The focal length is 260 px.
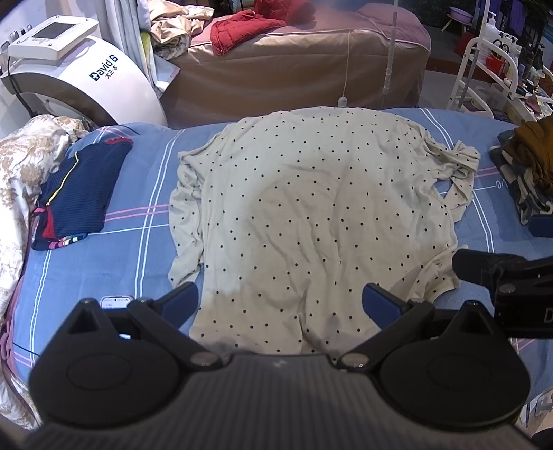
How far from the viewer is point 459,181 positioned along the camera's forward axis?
1.285ft

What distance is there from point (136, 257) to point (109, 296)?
0.09 meters

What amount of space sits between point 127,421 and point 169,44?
118.1 centimetres

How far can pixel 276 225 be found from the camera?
40.5cm

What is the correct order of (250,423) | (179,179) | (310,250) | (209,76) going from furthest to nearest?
(209,76) > (179,179) > (310,250) > (250,423)

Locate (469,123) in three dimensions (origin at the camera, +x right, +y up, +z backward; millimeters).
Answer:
(461, 244, -458)

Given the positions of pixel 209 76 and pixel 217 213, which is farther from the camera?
pixel 209 76

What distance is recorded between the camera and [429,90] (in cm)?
156.1

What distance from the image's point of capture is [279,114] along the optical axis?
1.700 feet

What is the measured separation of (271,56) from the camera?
0.91 meters

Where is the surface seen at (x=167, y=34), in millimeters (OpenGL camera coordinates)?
(-449, 769, -751)

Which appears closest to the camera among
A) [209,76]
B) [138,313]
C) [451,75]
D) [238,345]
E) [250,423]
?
[250,423]

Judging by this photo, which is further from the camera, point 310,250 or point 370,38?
point 370,38

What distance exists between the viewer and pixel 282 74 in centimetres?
98.4

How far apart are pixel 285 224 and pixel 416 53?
111.9cm

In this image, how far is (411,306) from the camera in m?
0.09

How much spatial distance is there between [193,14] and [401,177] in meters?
1.28

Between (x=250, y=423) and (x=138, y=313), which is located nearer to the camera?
(x=250, y=423)

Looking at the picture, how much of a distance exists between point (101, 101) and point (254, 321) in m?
0.76

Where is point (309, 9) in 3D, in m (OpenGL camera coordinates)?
(0.129, 0.916, -0.801)

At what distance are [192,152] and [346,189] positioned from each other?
0.951ft

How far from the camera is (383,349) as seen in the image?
63 millimetres

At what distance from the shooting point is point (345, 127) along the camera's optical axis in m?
0.49
